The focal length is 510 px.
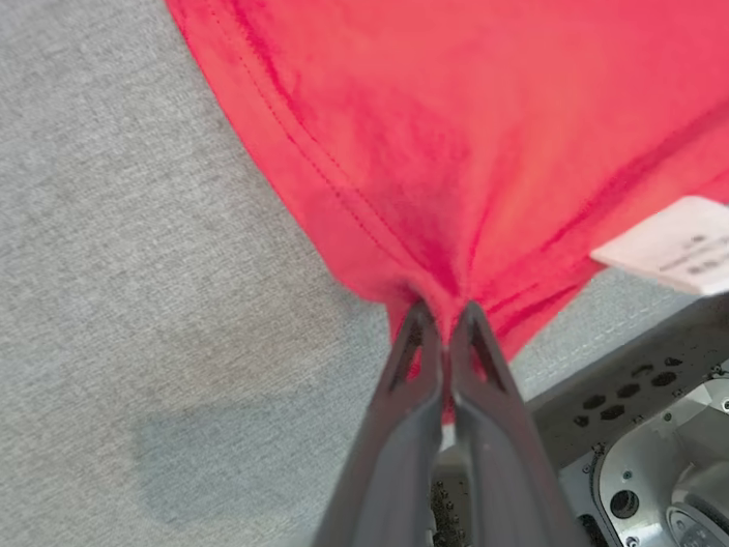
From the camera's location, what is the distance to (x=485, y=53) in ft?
0.54

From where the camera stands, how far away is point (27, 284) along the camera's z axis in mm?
174

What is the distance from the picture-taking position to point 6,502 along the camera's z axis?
0.18m

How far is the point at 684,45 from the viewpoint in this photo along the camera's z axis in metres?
0.17

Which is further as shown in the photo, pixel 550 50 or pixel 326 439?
pixel 326 439

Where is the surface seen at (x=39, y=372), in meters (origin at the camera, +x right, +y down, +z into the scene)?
(-0.101, 0.031, 0.178)

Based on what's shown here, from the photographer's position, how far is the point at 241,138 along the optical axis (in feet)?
0.56

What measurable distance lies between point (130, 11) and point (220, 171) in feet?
0.18

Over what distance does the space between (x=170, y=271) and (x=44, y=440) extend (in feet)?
0.22

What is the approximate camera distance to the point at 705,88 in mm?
165

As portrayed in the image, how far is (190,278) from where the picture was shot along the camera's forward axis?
0.18 meters

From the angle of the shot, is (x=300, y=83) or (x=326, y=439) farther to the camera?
(x=326, y=439)

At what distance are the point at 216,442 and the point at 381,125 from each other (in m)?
0.12

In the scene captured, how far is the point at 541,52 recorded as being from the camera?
165 millimetres

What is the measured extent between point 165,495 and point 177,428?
2.4cm

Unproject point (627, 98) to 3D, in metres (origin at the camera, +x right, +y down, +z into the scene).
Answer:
(0.092, -0.062, 0.166)
